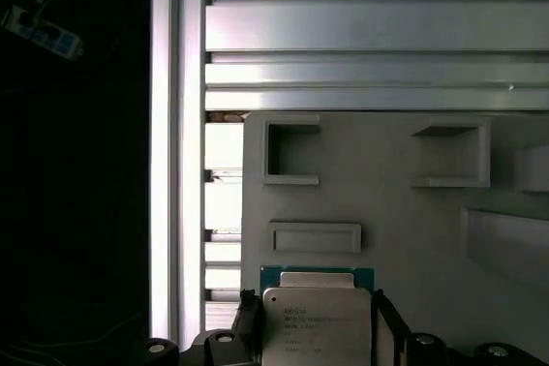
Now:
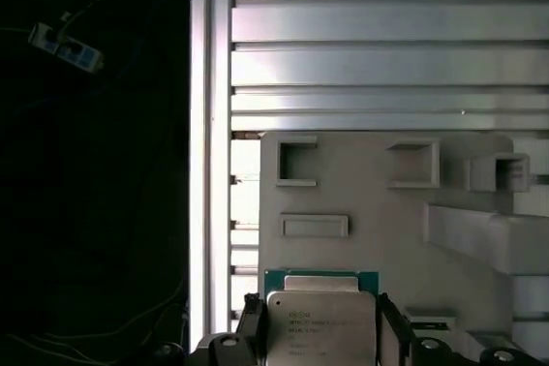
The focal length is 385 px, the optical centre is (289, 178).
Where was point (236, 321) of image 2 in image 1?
hidden
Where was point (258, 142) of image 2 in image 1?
[240, 126]
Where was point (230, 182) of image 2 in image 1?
[205, 179]
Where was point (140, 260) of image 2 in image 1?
[124, 263]
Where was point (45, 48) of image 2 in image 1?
[20, 33]
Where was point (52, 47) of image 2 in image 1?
[27, 32]
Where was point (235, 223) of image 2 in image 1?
[211, 232]
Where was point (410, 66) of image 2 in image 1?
[442, 26]
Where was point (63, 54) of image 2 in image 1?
[39, 40]
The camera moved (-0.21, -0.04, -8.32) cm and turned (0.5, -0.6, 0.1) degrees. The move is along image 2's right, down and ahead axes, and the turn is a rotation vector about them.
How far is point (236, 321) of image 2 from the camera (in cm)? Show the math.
Match in image 1: hidden, so can't triangulate
Depth by eye ≈ 33.9 cm
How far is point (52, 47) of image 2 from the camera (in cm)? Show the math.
Match in image 1: (27, 32)
Lens distortion: small
Without the rotation = (27, 32) rotated by (-0.5, 0.6, -0.1) degrees = (33, 37)
Disparity in x = 33 - 52 = -19 px
Pixels from centre = 33 - 289 = -256 px
Depth = (focal length · move right - pixels from centre · move ahead) / disparity = (385 · (-0.21) - (-256) · (-8.32)) / (-19) = (-80.85 - 2129.92) / (-19) = -2210.77 / (-19) = 116.4 cm
